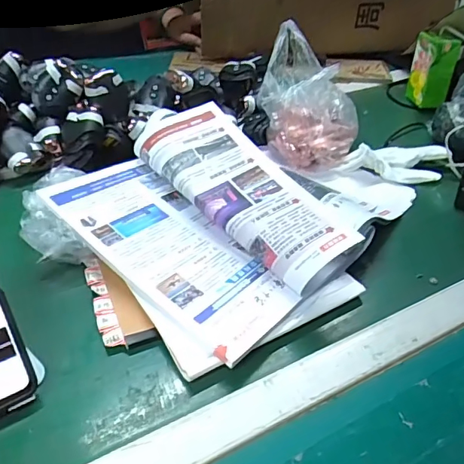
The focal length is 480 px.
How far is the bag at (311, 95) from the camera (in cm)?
68.7
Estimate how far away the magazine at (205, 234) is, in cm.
50.3
